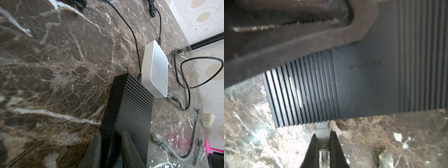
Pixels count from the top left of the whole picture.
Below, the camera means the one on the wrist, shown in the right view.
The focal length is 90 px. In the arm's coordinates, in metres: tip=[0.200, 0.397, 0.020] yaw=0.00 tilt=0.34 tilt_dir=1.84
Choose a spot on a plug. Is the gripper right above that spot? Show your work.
Plug: at (322, 130)
Spot straight below the gripper: (323, 136)
Gap right in the image ≈ -0.001 m
Gap up in the image ≈ 0.013 m
Image right, in the arm's axes = (cos(yaw), sin(yaw)) = (cos(0.00), sin(0.00)) = (1.000, 0.000)
Image up, in the arm's axes = (-sin(yaw), cos(yaw)) = (0.000, 1.000)
Move = gap right × image right + gap up × image up = -0.001 × (1.000, 0.000) + 0.013 × (0.000, 1.000) = (-0.001, 0.013) m
New position = tip + move = (0.200, 0.397) + (-0.001, 0.013) = (0.199, 0.410) m
Distance to move = √((-0.001)² + 0.013²) = 0.013 m
Lined up (within 0.02 m)? 0.013 < 0.02, so yes
